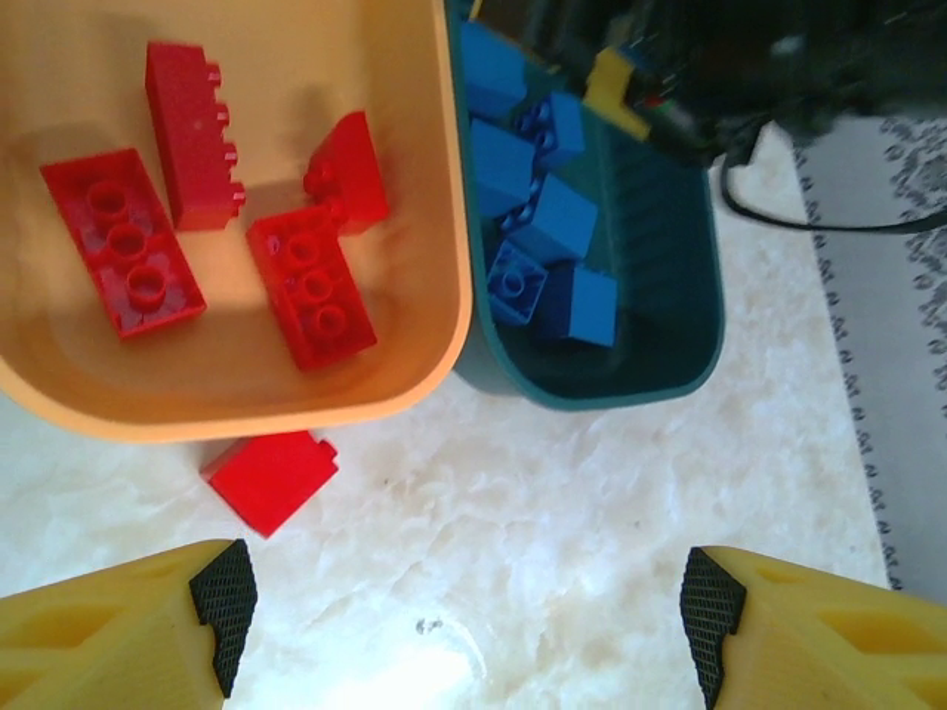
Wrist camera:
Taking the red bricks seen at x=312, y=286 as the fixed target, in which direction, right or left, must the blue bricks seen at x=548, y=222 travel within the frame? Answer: left
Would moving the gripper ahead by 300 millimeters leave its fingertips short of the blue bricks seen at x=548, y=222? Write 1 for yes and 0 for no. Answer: 0
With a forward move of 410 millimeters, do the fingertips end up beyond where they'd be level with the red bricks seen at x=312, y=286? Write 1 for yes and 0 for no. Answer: 1
